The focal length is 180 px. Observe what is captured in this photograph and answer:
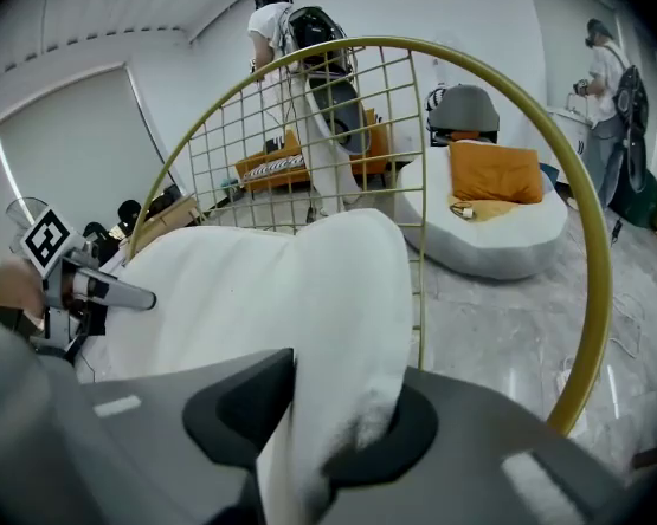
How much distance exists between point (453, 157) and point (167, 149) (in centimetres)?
295.3

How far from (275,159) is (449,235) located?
2.270 meters

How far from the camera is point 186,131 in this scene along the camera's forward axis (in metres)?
1.650

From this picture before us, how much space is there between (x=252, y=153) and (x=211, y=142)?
0.657m

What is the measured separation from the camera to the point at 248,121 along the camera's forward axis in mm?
2006

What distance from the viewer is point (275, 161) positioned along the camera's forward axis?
200.7 centimetres

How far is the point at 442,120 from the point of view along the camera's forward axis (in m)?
0.890

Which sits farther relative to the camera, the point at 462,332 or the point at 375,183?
the point at 375,183

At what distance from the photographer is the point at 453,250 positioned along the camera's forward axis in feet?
2.256

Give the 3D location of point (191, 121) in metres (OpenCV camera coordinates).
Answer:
(-1.837, -1.992, 1.652)

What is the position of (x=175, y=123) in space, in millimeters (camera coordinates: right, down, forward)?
(-1946, -1867, 1486)

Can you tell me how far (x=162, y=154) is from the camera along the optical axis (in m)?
1.559

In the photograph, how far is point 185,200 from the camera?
4.823 ft

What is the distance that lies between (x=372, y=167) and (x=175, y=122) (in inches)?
101.05

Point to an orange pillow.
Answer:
(496, 174)

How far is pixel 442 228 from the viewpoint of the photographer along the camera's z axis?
701 millimetres

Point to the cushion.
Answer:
(251, 297)

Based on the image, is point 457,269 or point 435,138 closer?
point 457,269

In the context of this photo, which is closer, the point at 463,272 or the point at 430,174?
the point at 463,272
